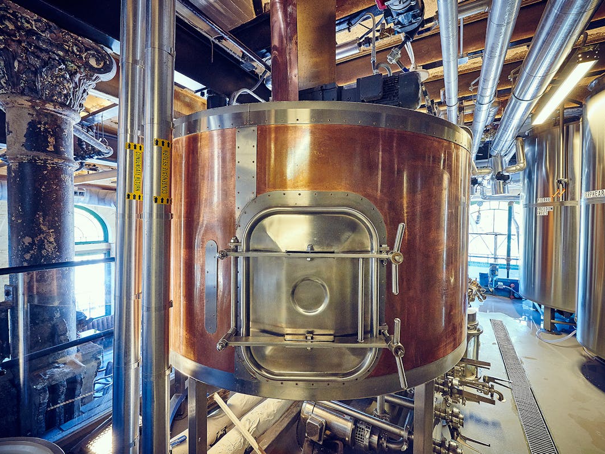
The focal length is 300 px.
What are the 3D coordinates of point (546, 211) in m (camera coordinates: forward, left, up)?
(5.36, -4.45, 0.28)

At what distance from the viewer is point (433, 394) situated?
208 cm

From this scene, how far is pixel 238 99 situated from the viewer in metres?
3.77

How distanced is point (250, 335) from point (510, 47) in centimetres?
387

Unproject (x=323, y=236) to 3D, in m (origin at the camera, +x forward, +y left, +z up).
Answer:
(1.58, -0.11, -0.05)

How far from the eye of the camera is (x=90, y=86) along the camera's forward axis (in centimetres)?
279

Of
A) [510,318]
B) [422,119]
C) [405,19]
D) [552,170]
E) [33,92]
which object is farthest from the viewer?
[510,318]

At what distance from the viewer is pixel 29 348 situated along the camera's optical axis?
248cm

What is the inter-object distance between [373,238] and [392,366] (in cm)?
77

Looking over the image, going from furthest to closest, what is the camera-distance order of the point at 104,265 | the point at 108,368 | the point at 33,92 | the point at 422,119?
the point at 104,265 → the point at 108,368 → the point at 33,92 → the point at 422,119

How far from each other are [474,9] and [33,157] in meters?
3.60

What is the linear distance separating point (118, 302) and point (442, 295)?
198 cm

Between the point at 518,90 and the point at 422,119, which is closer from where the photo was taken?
the point at 422,119

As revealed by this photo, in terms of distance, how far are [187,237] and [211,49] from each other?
203cm

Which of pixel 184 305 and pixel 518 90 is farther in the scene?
pixel 518 90

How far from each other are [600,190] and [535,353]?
2917mm

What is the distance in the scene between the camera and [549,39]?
206 centimetres

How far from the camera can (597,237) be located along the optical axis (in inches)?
135

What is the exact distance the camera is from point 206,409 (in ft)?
6.67

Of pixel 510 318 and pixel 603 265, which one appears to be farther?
pixel 510 318

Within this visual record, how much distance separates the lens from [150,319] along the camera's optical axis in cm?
176

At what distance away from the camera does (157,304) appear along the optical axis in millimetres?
1784

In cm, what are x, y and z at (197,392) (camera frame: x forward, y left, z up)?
(199, 69, -109)
